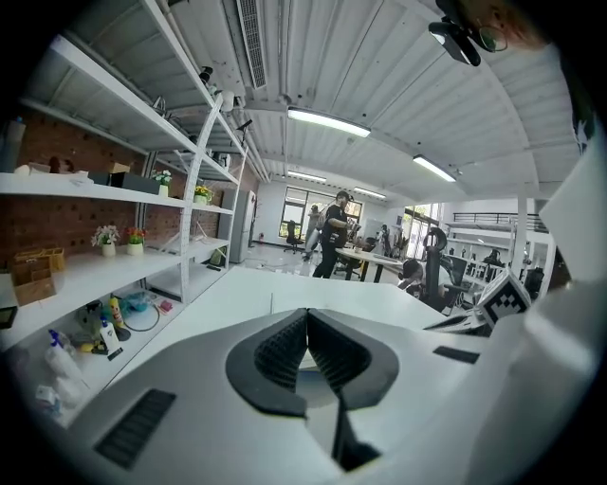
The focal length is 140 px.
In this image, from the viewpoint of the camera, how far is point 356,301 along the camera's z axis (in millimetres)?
458

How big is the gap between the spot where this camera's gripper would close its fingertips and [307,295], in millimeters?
371

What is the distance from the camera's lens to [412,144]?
77.58 inches

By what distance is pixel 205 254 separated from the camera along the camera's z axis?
2.243 meters

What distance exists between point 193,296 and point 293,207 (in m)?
3.849

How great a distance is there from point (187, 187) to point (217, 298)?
0.994 m

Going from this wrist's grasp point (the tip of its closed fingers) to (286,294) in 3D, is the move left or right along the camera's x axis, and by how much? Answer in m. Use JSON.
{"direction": "left", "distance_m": 0.067}

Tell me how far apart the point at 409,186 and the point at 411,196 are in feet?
1.461

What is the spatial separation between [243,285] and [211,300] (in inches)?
5.23

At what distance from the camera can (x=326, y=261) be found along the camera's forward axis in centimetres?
218.0

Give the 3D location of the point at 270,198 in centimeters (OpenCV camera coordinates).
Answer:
(-114.5, -143.7, 459.3)

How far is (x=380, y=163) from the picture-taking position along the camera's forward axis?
2.993 m

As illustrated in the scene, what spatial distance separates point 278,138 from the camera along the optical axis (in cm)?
281.8

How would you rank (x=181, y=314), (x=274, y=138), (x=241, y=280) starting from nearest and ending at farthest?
(x=181, y=314)
(x=241, y=280)
(x=274, y=138)

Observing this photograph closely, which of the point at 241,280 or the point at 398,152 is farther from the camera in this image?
the point at 398,152

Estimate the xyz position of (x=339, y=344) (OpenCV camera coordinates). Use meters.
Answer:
(0.020, 0.060, 0.072)

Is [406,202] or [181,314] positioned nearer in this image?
[181,314]

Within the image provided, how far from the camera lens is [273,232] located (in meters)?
4.666

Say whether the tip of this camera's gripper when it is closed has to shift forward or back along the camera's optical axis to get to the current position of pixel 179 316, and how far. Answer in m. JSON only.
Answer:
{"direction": "forward", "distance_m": 0.107}

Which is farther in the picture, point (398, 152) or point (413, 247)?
point (413, 247)

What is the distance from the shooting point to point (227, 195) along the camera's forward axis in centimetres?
256.3

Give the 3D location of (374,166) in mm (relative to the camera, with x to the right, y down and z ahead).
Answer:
(1755, -1925, 3211)

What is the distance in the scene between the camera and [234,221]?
260.7 centimetres

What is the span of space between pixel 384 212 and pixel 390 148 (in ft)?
8.806

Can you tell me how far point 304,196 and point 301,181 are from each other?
52.0cm

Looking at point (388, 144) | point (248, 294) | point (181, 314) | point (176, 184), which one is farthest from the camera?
point (388, 144)

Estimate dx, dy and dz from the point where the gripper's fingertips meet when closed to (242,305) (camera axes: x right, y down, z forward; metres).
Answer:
(-0.167, 0.109, 0.219)
